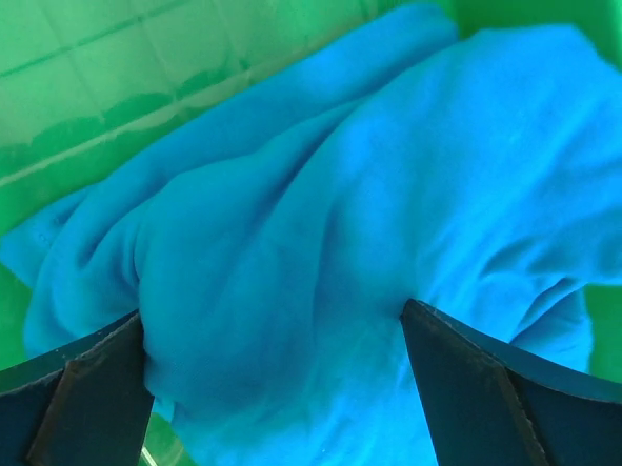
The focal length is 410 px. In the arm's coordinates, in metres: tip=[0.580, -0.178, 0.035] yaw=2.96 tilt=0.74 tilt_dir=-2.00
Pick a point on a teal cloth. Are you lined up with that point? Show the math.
Teal cloth: pixel (438, 168)
Where the gripper would land if lowered straight down: (284, 310)
Offset right in the picture: about 0.047 m
Offset up in the picture: about 0.049 m
Picture right, in the arm's axes = (cos(yaw), sin(yaw)) = (cos(2.96), sin(2.96)) = (-0.984, 0.181)
Picture up, in the arm's axes = (-sin(yaw), cos(yaw)) = (-0.181, -0.984)
Move = offset right * picture right + offset up * picture up = 0.047 * (-0.984, 0.181) + 0.049 * (-0.181, -0.984) = (-0.055, -0.040) m
Target = tip + move = (0.580, -0.178) + (-0.055, -0.040) = (0.525, -0.218) m
Distance to move = sqrt((-0.055)^2 + (-0.040)^2) = 0.068 m
Lined up (within 0.02 m)? 0.068 >= 0.02, so no
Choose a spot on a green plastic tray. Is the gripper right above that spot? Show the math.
Green plastic tray: pixel (64, 86)
Where the gripper would land if lowered straight down: (284, 310)
Offset right in the picture: about -0.071 m
Offset up in the picture: about 0.078 m
Picture right, in the arm's axes = (cos(yaw), sin(yaw)) = (cos(2.96), sin(2.96)) = (-0.984, 0.181)
Picture up, in the arm's axes = (-sin(yaw), cos(yaw)) = (-0.181, -0.984)
Move = offset right * picture right + offset up * picture up = -0.071 * (-0.984, 0.181) + 0.078 * (-0.181, -0.984) = (0.056, -0.090) m
Target = tip + move = (0.580, -0.178) + (0.056, -0.090) = (0.636, -0.268) m
Distance to move = sqrt(0.056^2 + (-0.090)^2) = 0.106 m
Lined up (within 0.02 m)? 0.106 >= 0.02, so no
